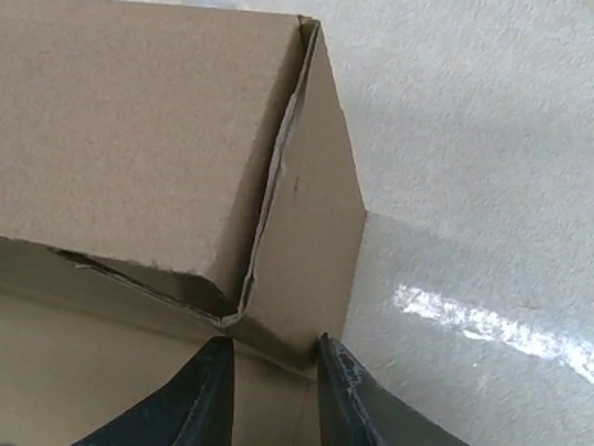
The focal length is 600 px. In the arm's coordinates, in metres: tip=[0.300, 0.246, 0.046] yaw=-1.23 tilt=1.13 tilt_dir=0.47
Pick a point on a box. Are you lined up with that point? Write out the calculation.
Box: at (75, 188)
Where the gripper would land if lowered straight down: (273, 350)
Offset right in the image ≈ -0.015 m
Offset up in the image ≈ 0.018 m
Image right, in the arm's axes = (cos(yaw), sin(yaw)) = (cos(-1.23), sin(-1.23)) = (0.334, -0.942)
Image up, in the arm's axes = (-sin(yaw), cos(yaw)) = (0.942, 0.334)
Move = offset right × image right + offset up × image up = -0.015 × (0.334, -0.942) + 0.018 × (0.942, 0.334) = (0.012, 0.020) m
Target = tip + move = (0.300, 0.246) + (0.012, 0.020) = (0.312, 0.266) m
Distance to move = √(0.012² + 0.020²) = 0.023 m
Lined up (within 0.02 m)? 0.023 ≥ 0.02, so no
